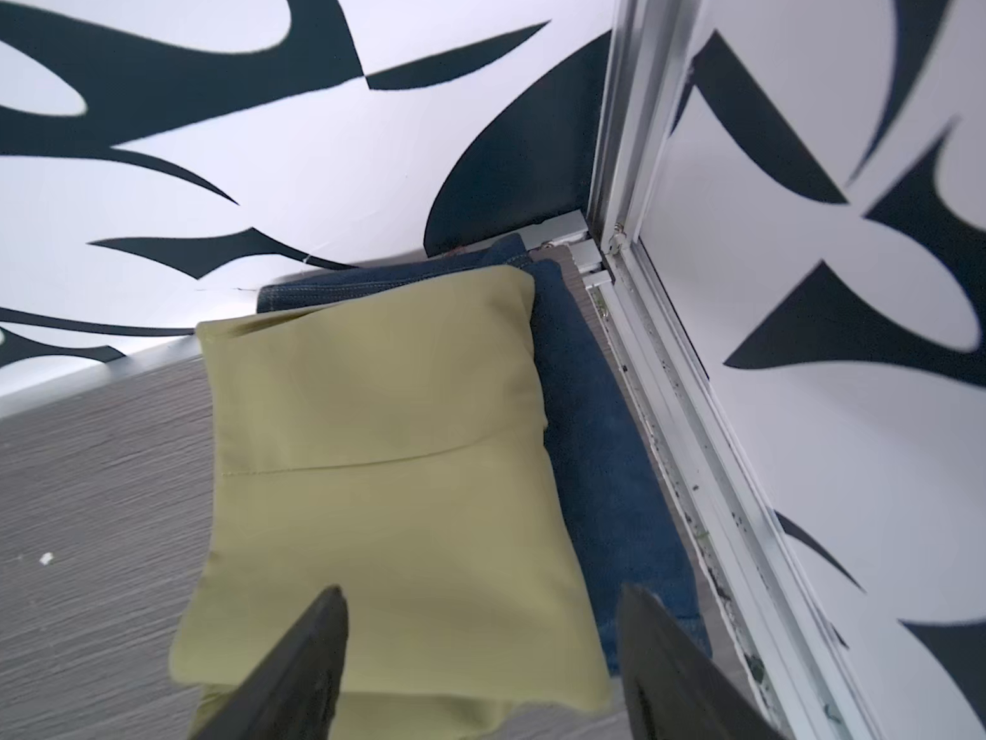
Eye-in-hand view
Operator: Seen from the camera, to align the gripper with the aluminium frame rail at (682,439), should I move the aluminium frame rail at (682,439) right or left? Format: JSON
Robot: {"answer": "left"}
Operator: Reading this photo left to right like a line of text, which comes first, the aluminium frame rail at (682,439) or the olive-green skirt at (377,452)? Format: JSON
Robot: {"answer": "the olive-green skirt"}
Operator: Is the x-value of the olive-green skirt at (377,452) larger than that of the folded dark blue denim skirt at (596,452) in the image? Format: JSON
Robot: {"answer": "no"}
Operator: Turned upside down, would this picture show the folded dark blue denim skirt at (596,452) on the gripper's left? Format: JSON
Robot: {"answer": "yes"}
